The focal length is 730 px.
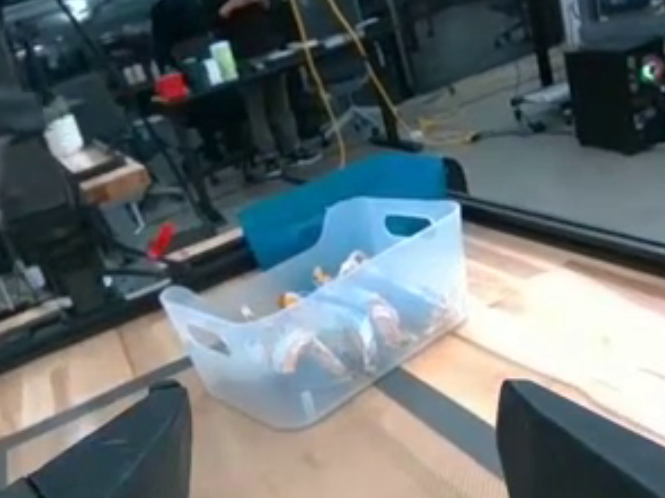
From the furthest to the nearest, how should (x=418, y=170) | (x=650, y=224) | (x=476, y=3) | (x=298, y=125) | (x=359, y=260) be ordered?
1. (x=476, y=3)
2. (x=298, y=125)
3. (x=650, y=224)
4. (x=418, y=170)
5. (x=359, y=260)

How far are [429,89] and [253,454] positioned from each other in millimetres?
5557

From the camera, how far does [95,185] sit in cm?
68.2

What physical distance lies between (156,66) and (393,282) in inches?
162.45

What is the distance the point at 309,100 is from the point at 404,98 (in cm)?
110.5

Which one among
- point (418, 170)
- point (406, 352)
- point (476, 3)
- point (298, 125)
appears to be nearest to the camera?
point (406, 352)

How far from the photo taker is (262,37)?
4.483 metres

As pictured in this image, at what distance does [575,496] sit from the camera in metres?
0.084

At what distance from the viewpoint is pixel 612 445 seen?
8.3cm

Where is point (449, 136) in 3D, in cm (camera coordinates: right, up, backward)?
(74.6, 72.0, -483.1)

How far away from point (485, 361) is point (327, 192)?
0.350m

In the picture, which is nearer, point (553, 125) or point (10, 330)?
point (10, 330)

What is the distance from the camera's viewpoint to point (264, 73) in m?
4.351

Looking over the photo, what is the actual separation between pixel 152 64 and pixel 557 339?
4.181 m

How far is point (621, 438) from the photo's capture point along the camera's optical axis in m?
0.086

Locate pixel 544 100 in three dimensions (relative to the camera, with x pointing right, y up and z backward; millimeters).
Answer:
(1205, 846, -4326)

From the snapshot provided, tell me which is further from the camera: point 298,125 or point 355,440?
point 298,125

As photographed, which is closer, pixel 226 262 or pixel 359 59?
pixel 226 262

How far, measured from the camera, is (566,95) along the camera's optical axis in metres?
4.233

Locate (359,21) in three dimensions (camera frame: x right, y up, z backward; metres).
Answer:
(0.164, 1.445, -4.788)

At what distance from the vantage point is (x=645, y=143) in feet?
11.297

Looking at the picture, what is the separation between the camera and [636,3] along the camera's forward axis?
3673mm

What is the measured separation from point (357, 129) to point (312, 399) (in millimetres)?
5084
